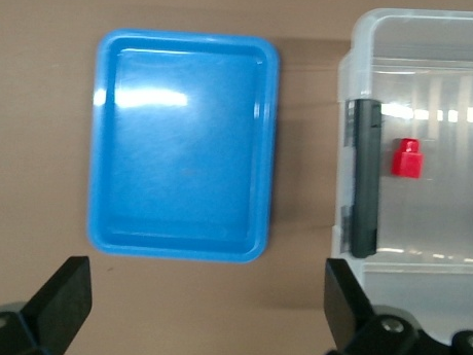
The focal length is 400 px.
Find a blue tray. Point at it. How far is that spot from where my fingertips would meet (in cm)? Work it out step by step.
Where the fingertips would meet: pixel (207, 281), depth ≈ 16.4 cm
Blue tray: pixel (184, 110), depth ≈ 60.8 cm
Forward = object depth - fingertip depth = 60.8 - 16.4 = 44.4 cm
Right of the fingertips ≈ -6.3 cm
Down from the fingertips ≈ -9.3 cm
Distance = sqrt(forward^2 + right^2 + down^2) = sqrt(44.4^2 + (-6.3)^2 + (-9.3)^2) = 45.8 cm
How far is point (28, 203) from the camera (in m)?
0.61
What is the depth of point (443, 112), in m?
0.61
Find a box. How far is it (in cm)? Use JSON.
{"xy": [447, 264], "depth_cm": 61.4}
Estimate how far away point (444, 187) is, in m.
0.61
